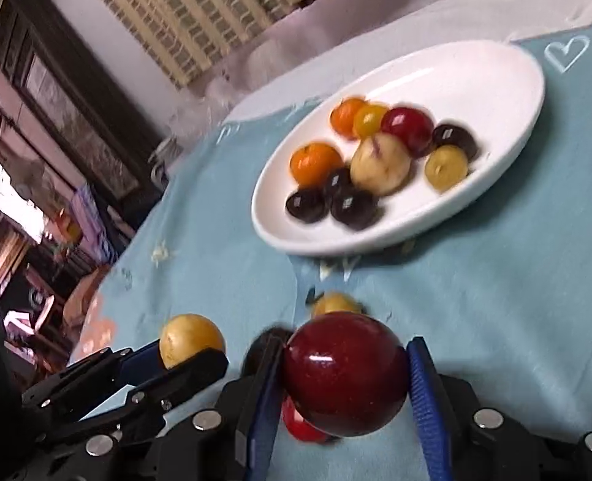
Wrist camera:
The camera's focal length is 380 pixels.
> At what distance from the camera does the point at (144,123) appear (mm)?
1613 mm
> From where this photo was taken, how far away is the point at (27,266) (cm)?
332.7 cm
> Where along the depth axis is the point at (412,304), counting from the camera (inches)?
7.5 in
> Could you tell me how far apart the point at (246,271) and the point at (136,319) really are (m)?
0.186 m
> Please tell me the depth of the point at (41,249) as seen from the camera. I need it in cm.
344.8 cm
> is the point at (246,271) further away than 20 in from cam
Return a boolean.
false
